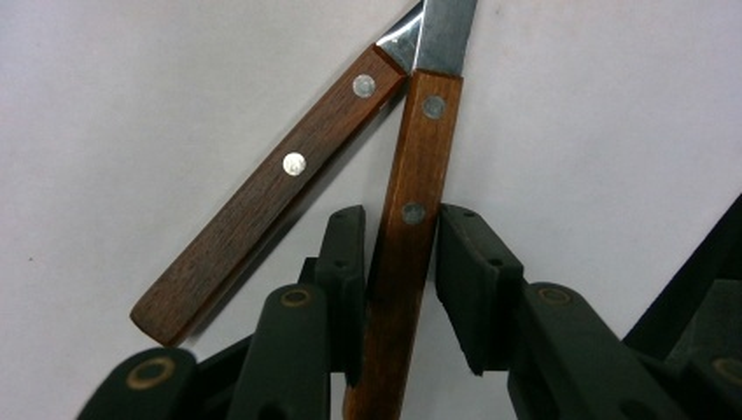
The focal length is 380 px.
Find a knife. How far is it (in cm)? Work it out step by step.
Pixel: (200, 277)
Edges: (149, 333), (417, 34)
Span in pixels = √((417 - 149)² + (333 - 34)²) = 402 px
Physical span ≈ 10.2 cm
Distance from the camera = focal length · physical span / span in pixels = 380 · 10.2 / 402 = 9.6 cm
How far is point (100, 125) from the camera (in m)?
0.11
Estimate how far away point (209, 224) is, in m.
0.10
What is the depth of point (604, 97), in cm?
10.7
